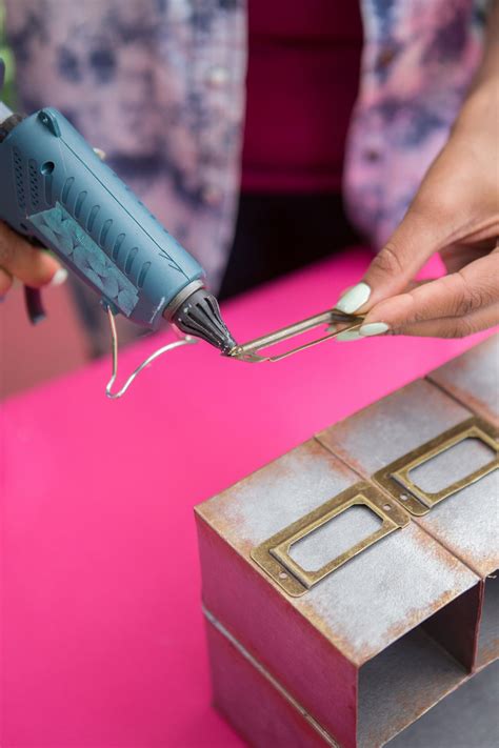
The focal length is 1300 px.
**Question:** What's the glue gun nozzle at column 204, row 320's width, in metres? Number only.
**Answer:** 0.020

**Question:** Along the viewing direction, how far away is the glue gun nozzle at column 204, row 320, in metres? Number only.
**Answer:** 0.630

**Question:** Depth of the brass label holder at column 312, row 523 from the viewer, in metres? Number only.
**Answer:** 0.613

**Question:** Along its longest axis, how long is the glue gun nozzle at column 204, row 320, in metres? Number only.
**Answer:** 0.033

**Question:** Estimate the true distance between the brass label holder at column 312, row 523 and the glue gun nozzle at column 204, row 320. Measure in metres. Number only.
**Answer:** 0.111

